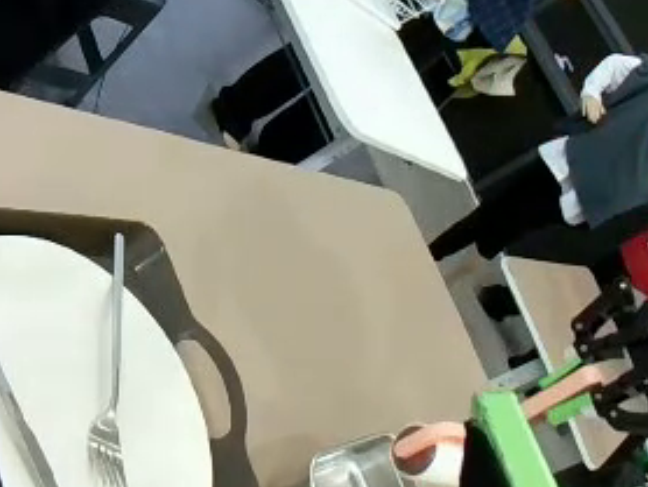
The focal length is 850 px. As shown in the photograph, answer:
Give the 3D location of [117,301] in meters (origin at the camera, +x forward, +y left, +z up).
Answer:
(0.604, 0.149, -0.043)

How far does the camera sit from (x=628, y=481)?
219.1 centimetres

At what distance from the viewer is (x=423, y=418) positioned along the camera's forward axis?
100.8 cm

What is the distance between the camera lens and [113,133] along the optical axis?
74.5 centimetres

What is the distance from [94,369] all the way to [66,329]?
0.110 feet

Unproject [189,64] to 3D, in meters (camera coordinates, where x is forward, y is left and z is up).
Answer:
(2.926, 0.470, 0.635)

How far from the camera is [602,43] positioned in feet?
15.180

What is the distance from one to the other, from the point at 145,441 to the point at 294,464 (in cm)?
20.0

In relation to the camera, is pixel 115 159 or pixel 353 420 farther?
pixel 353 420

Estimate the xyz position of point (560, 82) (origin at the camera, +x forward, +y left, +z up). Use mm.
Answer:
(4755, -1392, 913)

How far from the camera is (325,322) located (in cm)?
91.1

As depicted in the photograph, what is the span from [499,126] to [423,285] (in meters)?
4.029

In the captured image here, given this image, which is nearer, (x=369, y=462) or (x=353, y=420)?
(x=369, y=462)

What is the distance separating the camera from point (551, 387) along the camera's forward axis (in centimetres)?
63.8

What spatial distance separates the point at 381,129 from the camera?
4.704ft

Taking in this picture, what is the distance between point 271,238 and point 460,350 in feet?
1.437

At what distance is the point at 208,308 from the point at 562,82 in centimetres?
439.3

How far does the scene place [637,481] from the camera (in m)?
2.247

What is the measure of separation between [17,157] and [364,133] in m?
0.809

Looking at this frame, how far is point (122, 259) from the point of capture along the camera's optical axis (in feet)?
2.040
